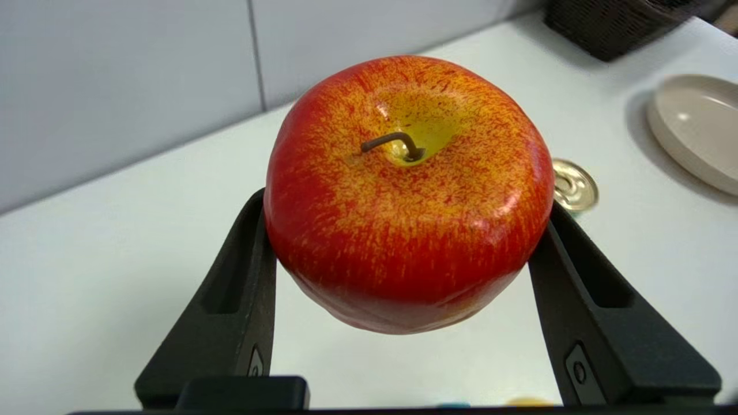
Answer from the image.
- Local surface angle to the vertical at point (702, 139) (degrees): 89
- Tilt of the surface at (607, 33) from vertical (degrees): 16
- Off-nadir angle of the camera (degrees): 34
